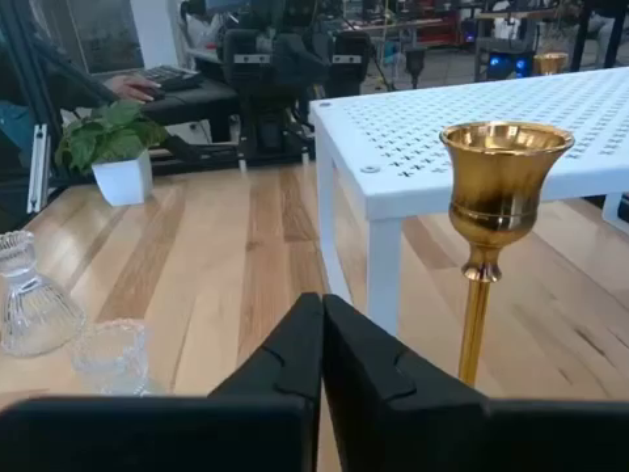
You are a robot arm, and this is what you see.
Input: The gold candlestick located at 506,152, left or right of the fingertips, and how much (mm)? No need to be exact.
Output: right by 49 millimetres
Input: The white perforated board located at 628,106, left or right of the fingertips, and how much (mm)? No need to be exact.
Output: right by 211 millimetres
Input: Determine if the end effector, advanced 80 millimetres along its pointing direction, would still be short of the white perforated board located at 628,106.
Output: yep
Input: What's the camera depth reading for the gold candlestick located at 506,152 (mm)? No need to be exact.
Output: about 112 millimetres
